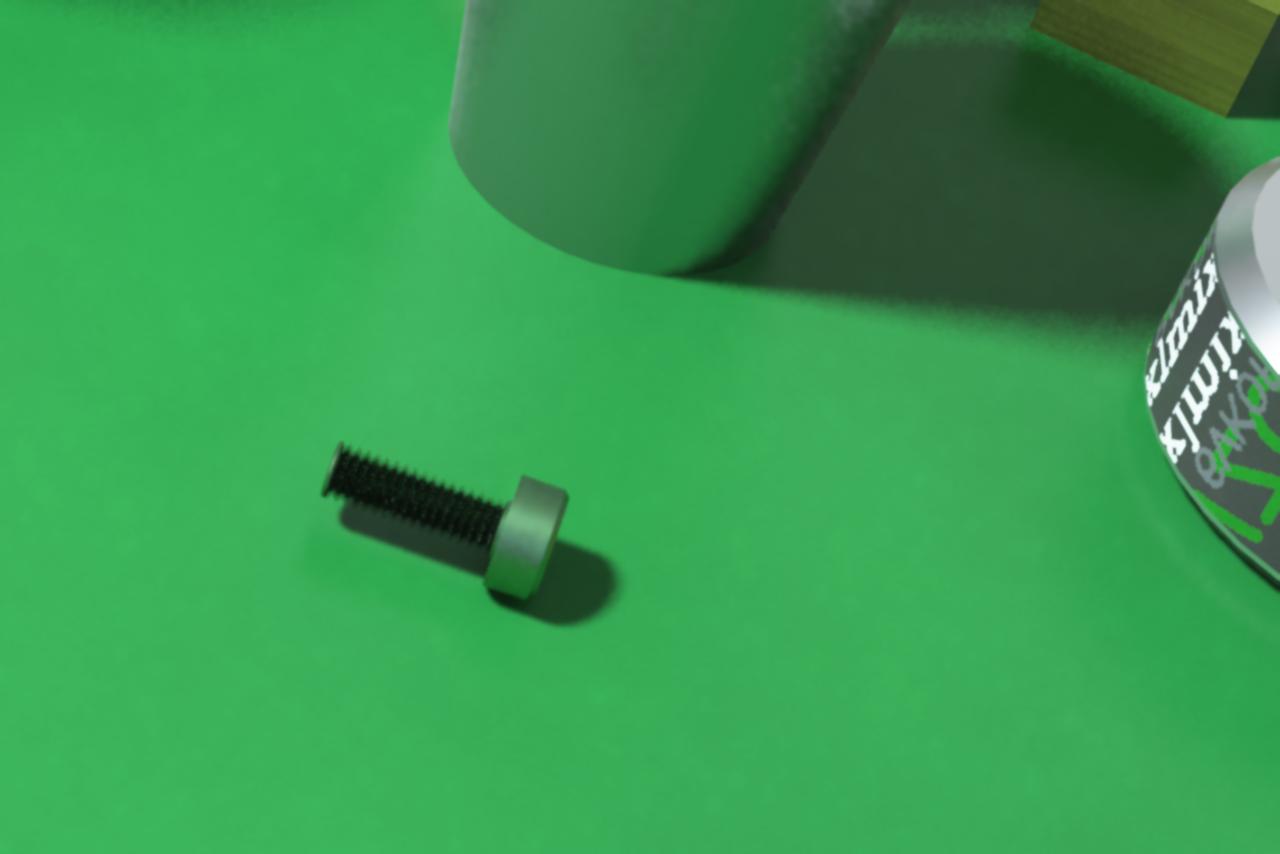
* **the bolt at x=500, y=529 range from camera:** 0.386 metres
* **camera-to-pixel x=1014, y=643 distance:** 0.413 metres
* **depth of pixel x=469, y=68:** 0.446 metres
